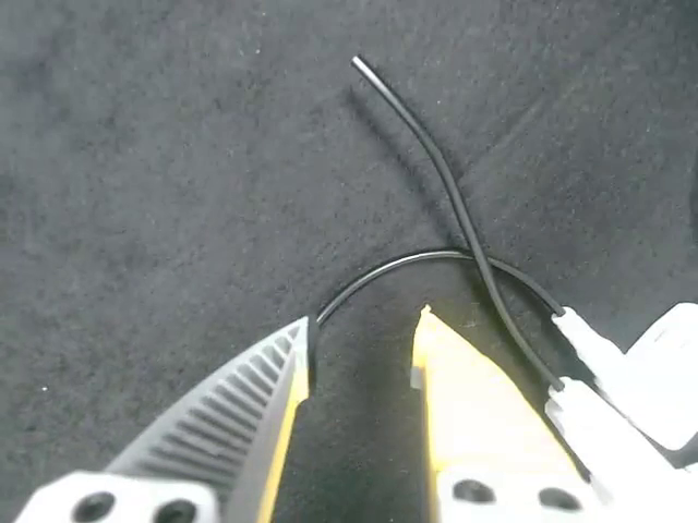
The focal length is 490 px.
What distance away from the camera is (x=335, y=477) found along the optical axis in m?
0.169

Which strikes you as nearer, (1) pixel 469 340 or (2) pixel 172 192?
(2) pixel 172 192

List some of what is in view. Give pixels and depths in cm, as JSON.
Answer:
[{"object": "white plug", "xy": [645, 381], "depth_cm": 16.3}]

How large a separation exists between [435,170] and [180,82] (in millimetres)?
77

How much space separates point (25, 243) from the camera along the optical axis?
0.139 metres

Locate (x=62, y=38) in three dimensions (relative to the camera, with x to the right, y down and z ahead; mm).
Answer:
(-71, -56, 129)

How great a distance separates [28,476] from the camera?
154 mm

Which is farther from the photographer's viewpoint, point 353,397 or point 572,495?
point 353,397

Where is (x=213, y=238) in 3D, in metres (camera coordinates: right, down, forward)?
(-0.036, -0.005, 0.146)

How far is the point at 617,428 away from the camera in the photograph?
16.3 centimetres

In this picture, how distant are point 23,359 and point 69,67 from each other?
8.4cm

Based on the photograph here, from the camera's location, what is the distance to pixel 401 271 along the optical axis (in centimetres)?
15.6

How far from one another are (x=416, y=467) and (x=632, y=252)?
4.06 inches

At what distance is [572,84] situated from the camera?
0.494 feet

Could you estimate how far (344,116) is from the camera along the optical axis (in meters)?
0.143

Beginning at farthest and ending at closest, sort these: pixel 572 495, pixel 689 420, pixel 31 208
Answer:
pixel 689 420, pixel 31 208, pixel 572 495

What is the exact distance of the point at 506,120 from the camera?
5.91 inches

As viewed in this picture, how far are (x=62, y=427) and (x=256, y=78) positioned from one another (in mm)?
119
